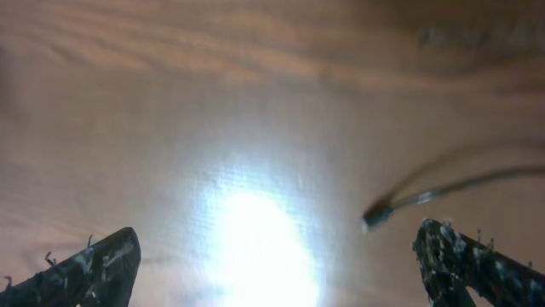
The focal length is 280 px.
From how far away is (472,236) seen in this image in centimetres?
21.3

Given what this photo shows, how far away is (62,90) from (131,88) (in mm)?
75

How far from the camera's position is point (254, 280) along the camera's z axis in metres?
0.259

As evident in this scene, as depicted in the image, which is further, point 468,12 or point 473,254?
point 468,12

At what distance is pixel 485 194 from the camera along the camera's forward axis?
8.08 inches

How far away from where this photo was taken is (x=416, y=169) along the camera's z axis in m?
0.211

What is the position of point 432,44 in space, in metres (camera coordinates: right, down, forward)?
(0.114, -0.075, 0.192)

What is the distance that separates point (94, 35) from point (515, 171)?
355mm

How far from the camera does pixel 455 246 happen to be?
0.078m

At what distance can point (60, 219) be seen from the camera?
0.291 metres

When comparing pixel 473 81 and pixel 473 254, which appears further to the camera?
pixel 473 81

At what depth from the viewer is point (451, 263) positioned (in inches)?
3.01

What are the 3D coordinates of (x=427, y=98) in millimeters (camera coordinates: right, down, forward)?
(114, -39, 200)

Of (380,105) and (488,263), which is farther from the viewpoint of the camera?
(380,105)

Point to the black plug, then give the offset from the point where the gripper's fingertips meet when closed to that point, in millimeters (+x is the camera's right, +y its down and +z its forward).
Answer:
(375, 219), offset (87, 20, 131)

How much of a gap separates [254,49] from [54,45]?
18.8 centimetres

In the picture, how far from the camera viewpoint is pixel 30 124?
0.273m

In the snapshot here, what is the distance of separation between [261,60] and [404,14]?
10.7cm
